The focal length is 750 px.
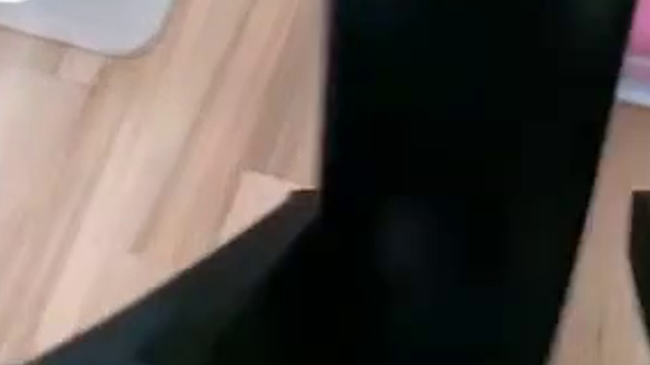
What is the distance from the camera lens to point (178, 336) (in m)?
0.068

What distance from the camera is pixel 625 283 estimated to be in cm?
28.4

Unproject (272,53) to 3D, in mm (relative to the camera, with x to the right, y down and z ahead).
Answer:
(-24, -62, 357)

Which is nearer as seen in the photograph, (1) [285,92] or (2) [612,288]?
(2) [612,288]

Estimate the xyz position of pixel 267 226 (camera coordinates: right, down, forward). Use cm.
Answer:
(-0.7, 0.5, 9.5)

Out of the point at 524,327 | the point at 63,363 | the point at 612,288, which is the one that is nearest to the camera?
the point at 63,363

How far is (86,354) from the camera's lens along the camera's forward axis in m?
0.065

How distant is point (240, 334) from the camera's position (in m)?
0.071

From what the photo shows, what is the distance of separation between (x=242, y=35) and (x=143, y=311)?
0.304 metres

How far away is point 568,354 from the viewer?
0.287 meters

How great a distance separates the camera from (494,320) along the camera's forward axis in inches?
3.49

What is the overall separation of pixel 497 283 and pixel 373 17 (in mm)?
34

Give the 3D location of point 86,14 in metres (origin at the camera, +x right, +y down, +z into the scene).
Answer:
(-0.104, -0.074, 0.335)

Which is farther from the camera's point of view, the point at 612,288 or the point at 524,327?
the point at 612,288

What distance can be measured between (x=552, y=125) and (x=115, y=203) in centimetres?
31.5

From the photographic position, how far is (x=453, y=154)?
79 millimetres

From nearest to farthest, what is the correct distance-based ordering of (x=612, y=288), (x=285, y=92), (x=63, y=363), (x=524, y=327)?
(x=63, y=363) → (x=524, y=327) → (x=612, y=288) → (x=285, y=92)

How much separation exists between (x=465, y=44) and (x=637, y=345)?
0.243 meters

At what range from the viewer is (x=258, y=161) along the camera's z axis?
347mm

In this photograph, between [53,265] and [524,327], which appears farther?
[53,265]

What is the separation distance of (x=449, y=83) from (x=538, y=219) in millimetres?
19

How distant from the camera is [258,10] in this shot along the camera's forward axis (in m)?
0.365

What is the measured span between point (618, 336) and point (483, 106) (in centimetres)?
23.7
